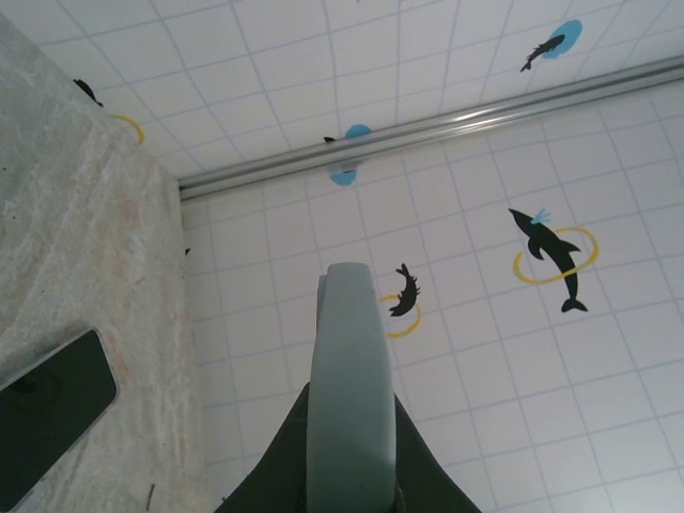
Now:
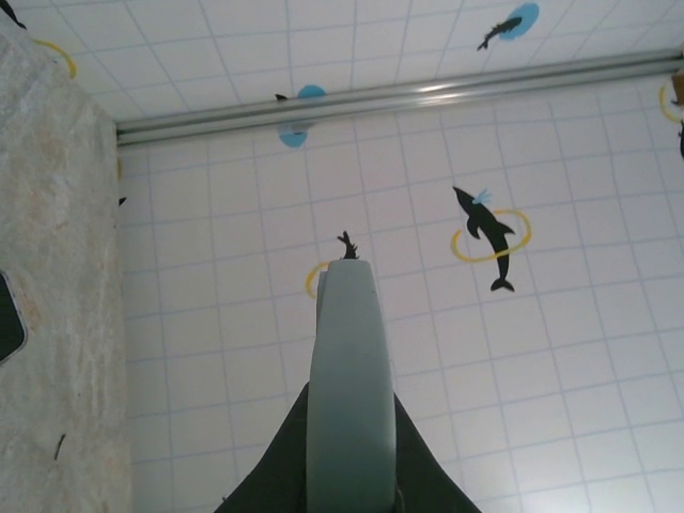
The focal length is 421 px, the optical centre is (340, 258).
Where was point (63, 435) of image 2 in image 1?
[153, 485]
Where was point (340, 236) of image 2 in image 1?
[398, 269]
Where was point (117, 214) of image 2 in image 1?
[184, 265]
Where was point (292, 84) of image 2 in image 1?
[339, 126]
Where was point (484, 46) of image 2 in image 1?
[527, 67]
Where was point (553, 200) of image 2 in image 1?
[617, 212]
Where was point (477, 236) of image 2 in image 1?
[540, 257]
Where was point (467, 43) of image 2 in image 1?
[510, 66]
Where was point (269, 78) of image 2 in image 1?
[318, 123]
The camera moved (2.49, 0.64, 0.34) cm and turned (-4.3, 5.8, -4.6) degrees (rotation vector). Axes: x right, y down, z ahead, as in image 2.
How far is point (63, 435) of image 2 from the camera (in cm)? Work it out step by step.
In image 1: (153, 485)
Lens distortion: small
Corrected for the turn = (153, 485) rotated by (4.3, -5.8, 4.6) degrees = (90, 439)
Disparity in x = 90 - 63 = 27 px
Pixels from centre = 90 - 340 = -250 px
Depth = (focal length * move right - pixels from centre * move ahead) / disparity = (421 * 2.49 - (-250) * 0.34) / 27 = (1048.29 - (-85)) / 27 = 1133.29 / 27 = 42.0 cm
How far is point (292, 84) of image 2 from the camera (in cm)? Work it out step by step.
In image 1: (339, 126)
Lens distortion: small
Corrected for the turn = (339, 126) rotated by (4.3, -5.8, 4.6) degrees = (308, 88)
Disparity in x = 308 - 292 = 16 px
Pixels from centre = 308 - 340 = -32 px
Depth = (focal length * move right - pixels from centre * move ahead) / disparity = (421 * 2.49 - (-32) * 0.34) / 16 = (1048.29 - (-10.88)) / 16 = 1059.17 / 16 = 66.2 cm
